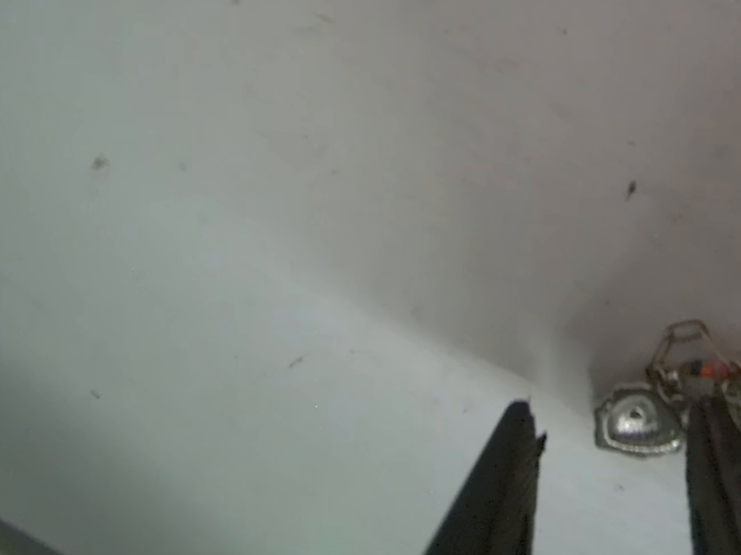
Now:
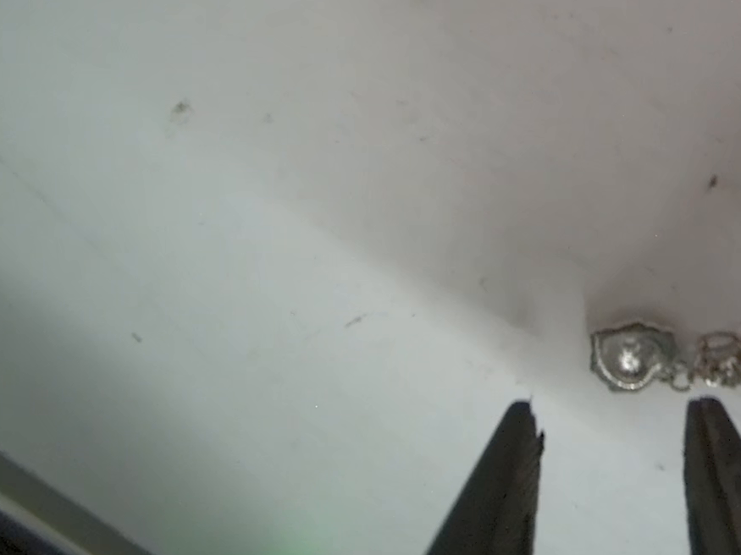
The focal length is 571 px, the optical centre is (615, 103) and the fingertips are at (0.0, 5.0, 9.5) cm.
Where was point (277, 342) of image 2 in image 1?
[227, 388]
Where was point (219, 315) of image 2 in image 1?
[169, 366]
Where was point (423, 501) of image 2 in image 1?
[392, 537]
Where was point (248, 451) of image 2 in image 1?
[218, 497]
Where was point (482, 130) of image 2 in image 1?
[391, 157]
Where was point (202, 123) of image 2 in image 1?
[120, 176]
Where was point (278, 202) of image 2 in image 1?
[204, 249]
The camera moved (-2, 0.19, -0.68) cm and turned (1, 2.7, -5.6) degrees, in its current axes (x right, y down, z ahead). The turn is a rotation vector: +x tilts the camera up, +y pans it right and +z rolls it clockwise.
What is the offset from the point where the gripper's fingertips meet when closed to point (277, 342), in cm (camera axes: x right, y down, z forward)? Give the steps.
Same point in image 1: (227, 388)
Lens distortion: small
With the camera's turn undone = (227, 388) rotated by (-1, -2.7, 5.6) degrees = (155, 369)
Shift in x = 155 − 277 = -122 px
Pixels from centre = 155 − 615 = -460 px
Depth = (focal length × move right − pixels from centre × move ahead) / shift = (571 × (-2) − (-460) × (-0.68)) / (-122) = (-1142 − 312.8) / (-122) = -1454.8 / (-122) = 11.9 cm
Right of the camera ≈ -7.0 cm
Down from the camera ≈ 4.7 cm
From the fingertips = (right, down, depth) − fingertips = (-7.0, 4.7, 11.9) − (0.0, 5.0, 9.5) = (-7.0, -0.3, 2.4) cm
If I closed now, would that point be between the fingertips? no
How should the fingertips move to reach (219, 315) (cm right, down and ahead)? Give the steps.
Same point in image 1: (169, 366)
Lens distortion: small
With the camera's turn undone = (169, 366) rotated by (-1, -2.7, 5.6) degrees = (95, 341)
Shift in x = 95 − 219 = -124 px
Pixels from centre = 95 − 615 = -520 px
Depth = (focal length × move right − pixels from centre × move ahead) / shift = (571 × (-2) − (-520) × (-0.68)) / (-124) = (-1142 − 353.6) / (-124) = -1495.6 / (-124) = 12.1 cm
Right of the camera ≈ -8.4 cm
Down from the camera ≈ 4.2 cm
From the fingertips = (right, down, depth) − fingertips = (-8.4, 4.2, 12.1) − (0.0, 5.0, 9.5) = (-8.4, -0.8, 2.6) cm
If I closed now, would that point be between the fingertips? no
